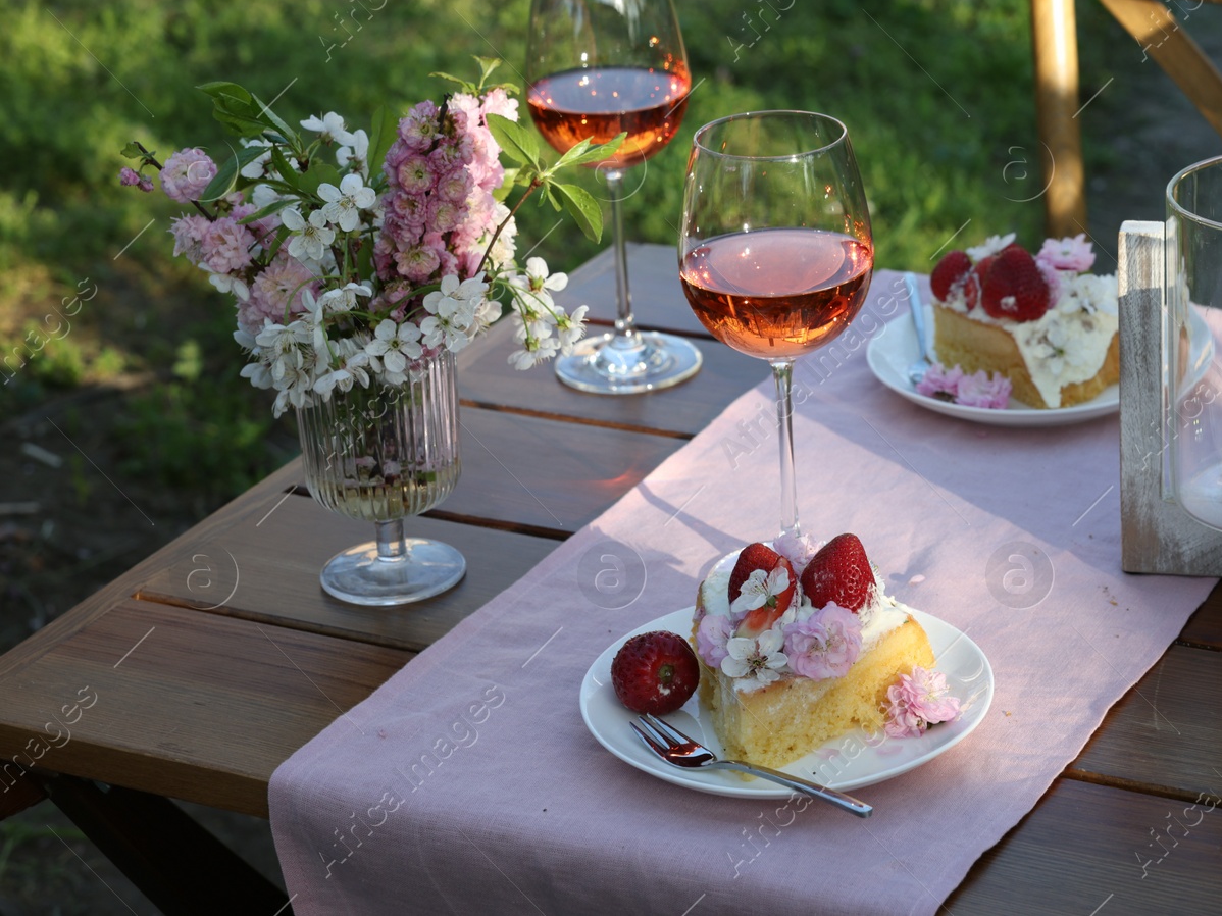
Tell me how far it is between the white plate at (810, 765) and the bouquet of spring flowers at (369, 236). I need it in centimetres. 32.7cm.
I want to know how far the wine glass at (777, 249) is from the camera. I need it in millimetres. 1126mm.
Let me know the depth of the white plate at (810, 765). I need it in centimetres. 105.2cm.
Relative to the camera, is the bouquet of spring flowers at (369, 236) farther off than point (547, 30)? Nope.
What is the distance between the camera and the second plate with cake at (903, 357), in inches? 56.1in.
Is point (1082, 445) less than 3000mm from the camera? Yep.
